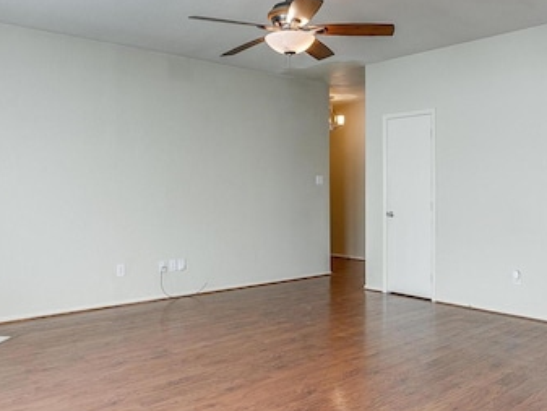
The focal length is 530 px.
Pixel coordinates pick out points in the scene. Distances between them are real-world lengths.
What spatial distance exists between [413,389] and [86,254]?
3534mm

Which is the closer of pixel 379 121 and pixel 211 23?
pixel 211 23

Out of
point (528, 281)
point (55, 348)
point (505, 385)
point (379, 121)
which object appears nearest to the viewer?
point (505, 385)

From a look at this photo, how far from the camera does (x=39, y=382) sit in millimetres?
3394

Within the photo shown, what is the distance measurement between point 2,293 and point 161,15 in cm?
285

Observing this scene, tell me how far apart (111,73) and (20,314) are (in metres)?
2.49

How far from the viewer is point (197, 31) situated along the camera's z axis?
503cm

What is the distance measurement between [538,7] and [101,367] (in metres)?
4.32

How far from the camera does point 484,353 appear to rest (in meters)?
3.85

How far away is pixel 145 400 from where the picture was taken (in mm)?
3088

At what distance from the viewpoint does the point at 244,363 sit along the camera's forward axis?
12.2 ft

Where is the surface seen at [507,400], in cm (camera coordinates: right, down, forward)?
(134, 111, 298)

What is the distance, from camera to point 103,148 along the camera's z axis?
546cm

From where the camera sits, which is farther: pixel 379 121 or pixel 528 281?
pixel 379 121

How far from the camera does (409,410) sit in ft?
9.40

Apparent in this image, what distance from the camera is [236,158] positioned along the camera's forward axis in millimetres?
6521

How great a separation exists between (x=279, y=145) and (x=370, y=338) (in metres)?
3.35

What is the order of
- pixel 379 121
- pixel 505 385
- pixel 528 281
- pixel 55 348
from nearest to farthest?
pixel 505 385 → pixel 55 348 → pixel 528 281 → pixel 379 121

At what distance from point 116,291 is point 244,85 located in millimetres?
2880

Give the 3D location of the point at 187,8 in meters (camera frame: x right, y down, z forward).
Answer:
(-0.70, -1.61, 4.39)

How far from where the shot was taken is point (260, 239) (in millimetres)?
6772

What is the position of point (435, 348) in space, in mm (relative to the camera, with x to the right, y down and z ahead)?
(1233, 1082, 3983)
